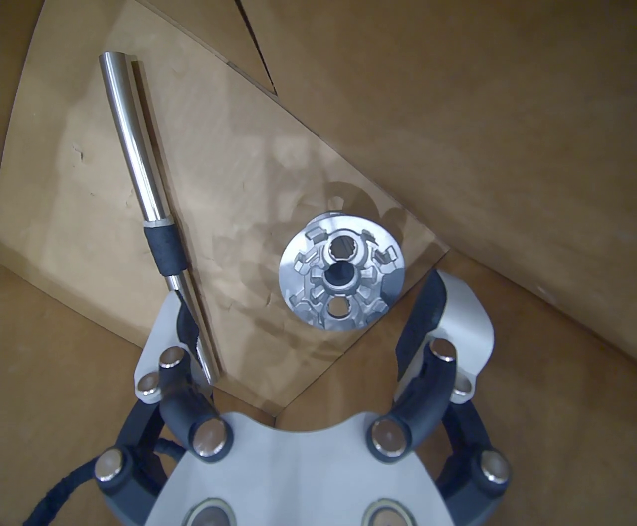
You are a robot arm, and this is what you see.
In terms of distance to the camera, which is greater: the spot at (232,227) or the spot at (235,115)?

the spot at (232,227)

In this picture, how far from the camera is the spot at (119,381)? A rough figure will do.

17 cm

Give me the depth of the spot at (237,126). A rough figure will do.

13 cm

Estimate the camera's range to the spot at (140,208). A rough figure will do.

15 cm

The spot at (200,310) — depth? A rough figure will do.

18 cm

i need the depth for the spot at (95,422)
A rough figure will do.

15 cm

Give the 3D distance separating the spot at (95,422) and the spot at (140,208). A rough figure will do.

14 cm

